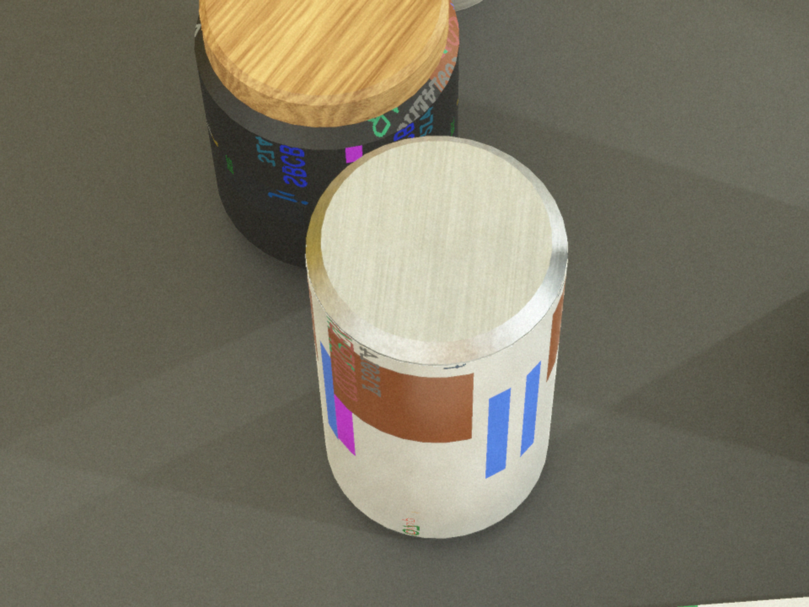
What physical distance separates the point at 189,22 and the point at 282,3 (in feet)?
0.40

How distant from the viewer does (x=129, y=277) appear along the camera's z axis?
694mm

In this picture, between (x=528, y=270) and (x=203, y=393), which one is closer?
(x=528, y=270)

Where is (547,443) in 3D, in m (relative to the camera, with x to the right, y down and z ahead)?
(0.041, 0.041, 0.648)

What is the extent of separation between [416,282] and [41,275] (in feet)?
0.60

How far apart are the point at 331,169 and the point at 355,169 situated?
2.58 inches

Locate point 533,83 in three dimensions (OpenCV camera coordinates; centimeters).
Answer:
(4.2, -7.2, 72.6)

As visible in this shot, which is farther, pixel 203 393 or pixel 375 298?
pixel 203 393

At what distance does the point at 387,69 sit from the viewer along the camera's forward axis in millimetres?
613

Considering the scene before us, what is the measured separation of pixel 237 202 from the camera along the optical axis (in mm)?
677

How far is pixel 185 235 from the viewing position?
2.299 feet

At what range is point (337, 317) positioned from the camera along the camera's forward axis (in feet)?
1.81

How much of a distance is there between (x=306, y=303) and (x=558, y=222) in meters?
0.14

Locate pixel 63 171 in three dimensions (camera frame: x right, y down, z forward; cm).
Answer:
(-10.9, -4.2, 71.2)

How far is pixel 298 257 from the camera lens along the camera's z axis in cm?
68.2

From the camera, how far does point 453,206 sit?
563mm

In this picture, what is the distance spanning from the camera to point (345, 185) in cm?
56.6

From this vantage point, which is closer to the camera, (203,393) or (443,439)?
(443,439)

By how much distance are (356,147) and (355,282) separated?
0.08 metres

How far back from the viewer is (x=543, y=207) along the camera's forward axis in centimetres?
56.2
